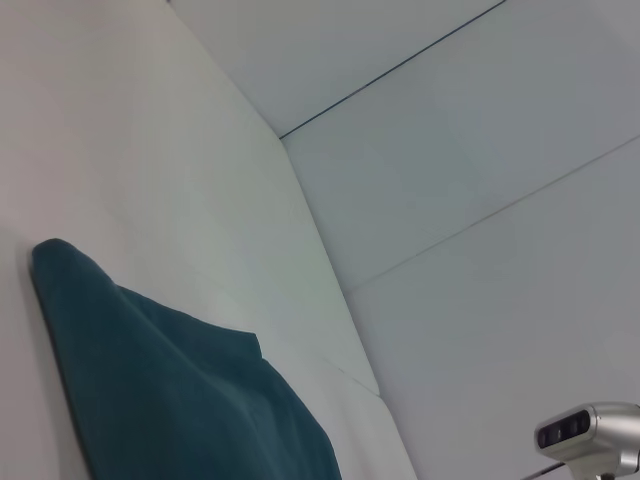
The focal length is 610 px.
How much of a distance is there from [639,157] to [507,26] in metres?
0.349

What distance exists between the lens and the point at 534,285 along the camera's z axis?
0.918 m

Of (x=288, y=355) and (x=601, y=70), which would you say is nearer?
(x=288, y=355)

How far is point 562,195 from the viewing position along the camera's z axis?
0.952m

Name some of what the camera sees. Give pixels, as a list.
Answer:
- blue shirt (161, 391)

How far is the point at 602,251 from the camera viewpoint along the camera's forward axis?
2.931ft

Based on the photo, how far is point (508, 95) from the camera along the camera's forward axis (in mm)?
1057

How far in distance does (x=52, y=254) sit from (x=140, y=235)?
0.421 feet

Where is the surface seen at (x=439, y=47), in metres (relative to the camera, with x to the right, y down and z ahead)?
(0.237, -0.372, 1.156)

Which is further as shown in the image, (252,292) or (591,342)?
(591,342)

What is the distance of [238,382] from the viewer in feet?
1.496

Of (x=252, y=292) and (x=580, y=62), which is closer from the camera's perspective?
(x=252, y=292)

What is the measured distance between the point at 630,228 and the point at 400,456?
46.4 centimetres

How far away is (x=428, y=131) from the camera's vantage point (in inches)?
43.36

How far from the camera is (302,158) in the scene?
1202mm

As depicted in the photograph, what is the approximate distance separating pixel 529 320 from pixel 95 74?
2.217ft

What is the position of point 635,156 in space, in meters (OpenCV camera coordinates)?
(0.484, -0.132, 0.925)

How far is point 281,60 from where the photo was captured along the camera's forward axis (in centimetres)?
108.2
